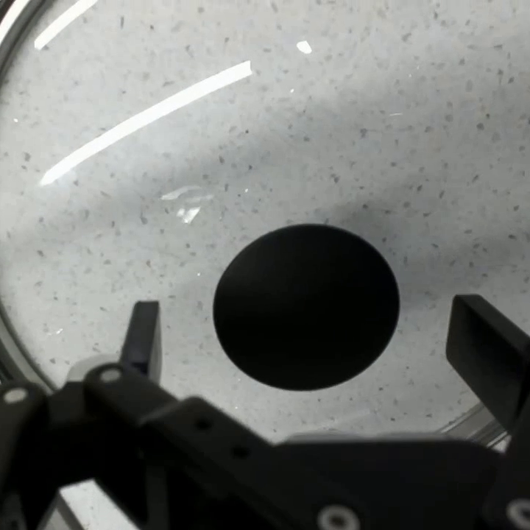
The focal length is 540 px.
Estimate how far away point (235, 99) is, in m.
0.21
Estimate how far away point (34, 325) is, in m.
0.25
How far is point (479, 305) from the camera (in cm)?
14.8
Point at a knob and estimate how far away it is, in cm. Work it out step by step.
Position in the image: (307, 308)
Edges: (213, 302), (399, 312)
Size in pixels = √((399 − 213)² + (312 − 302)²) = 186 px
Physical size ≈ 5.8 cm
Depth = focal length × physical size / size in pixels = 540 × 5.8 / 186 = 16.8 cm
